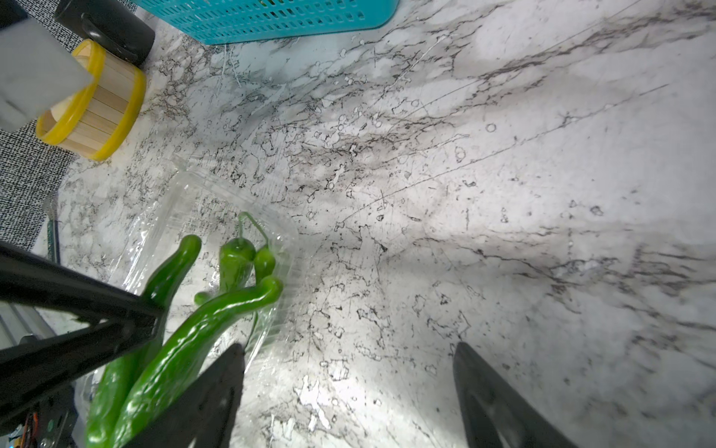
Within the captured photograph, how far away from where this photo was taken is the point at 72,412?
10.31 inches

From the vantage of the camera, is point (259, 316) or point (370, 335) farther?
point (259, 316)

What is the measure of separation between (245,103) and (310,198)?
0.497ft

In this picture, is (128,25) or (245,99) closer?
(245,99)

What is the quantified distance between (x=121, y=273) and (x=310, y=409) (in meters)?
0.288

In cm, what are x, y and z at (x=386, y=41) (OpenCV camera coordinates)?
(3.2, -13.7, 21.0)

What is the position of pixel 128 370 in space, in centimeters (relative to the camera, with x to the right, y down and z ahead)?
(-10.2, 6.6, 11.6)

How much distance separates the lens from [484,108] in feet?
0.523

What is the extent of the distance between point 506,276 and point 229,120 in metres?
0.295

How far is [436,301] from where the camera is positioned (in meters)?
0.143

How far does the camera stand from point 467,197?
150 millimetres

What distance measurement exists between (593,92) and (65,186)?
738mm

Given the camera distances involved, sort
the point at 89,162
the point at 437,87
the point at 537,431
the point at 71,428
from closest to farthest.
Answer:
1. the point at 537,431
2. the point at 437,87
3. the point at 71,428
4. the point at 89,162

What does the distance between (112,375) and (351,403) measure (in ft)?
0.393

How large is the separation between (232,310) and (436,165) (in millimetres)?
143

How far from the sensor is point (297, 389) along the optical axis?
165mm

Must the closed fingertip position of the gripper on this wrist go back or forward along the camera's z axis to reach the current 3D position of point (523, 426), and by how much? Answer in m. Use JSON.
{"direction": "back", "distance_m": 0.032}

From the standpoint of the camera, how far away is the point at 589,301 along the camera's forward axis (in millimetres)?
115

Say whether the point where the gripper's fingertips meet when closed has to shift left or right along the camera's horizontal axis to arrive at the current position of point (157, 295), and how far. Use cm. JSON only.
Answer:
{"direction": "left", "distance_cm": 9.4}

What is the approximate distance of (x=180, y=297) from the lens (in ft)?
0.789

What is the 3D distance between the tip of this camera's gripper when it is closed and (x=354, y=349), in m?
0.066

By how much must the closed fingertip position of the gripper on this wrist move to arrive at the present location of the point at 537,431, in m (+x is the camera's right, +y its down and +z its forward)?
(0.045, -0.002, -0.034)

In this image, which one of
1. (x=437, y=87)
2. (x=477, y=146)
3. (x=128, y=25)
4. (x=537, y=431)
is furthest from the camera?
(x=128, y=25)

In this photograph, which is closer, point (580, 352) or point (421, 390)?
point (580, 352)

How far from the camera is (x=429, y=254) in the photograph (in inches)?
5.94

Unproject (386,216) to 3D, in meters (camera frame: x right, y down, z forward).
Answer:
(0.026, 0.000, 0.169)

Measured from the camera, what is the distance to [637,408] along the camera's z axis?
0.330 ft
